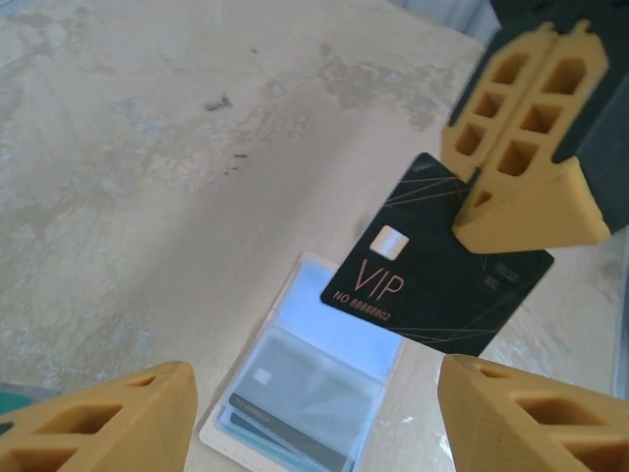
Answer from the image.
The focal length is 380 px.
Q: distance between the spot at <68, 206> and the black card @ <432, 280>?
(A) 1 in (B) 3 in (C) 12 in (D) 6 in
C

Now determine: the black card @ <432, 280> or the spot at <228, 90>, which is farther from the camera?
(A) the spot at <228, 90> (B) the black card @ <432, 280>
A

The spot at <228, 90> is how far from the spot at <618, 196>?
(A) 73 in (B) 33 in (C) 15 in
C

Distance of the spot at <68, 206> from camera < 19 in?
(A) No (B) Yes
B

